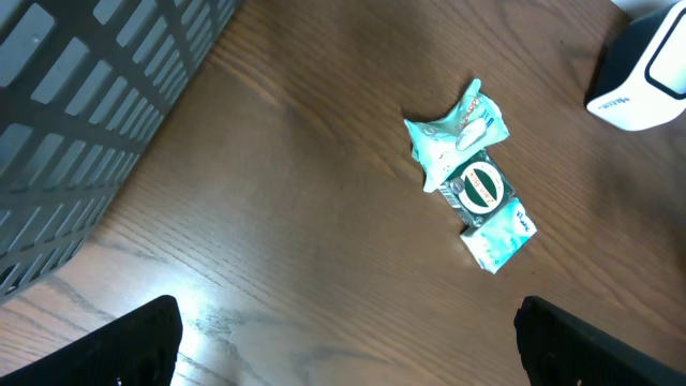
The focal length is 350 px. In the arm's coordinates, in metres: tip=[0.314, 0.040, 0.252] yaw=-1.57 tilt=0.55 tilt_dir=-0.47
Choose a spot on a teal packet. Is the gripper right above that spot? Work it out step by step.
Teal packet: at (451, 138)
Where the gripper would land: (275, 235)
Error right in the image ~ 0.171 m
Error up in the image ~ 0.098 m
Image right, in the arm's axes = (cos(yaw), sin(yaw)) = (cos(-1.57), sin(-1.57)) = (0.001, -1.000)
Image up, in the arm's axes = (-sin(yaw), cos(yaw)) = (1.000, 0.001)
Move = error right * image right + error up * image up = 0.171 * (0.001, -1.000) + 0.098 * (1.000, 0.001) = (0.098, -0.171) m
Goal = tip + move = (0.314, 0.040) + (0.098, -0.171) = (0.412, -0.131) m
Length of the move = sqrt(0.098**2 + (-0.171)**2) = 0.197 m
Lined up (within 0.02 m)? 0.197 >= 0.02, so no
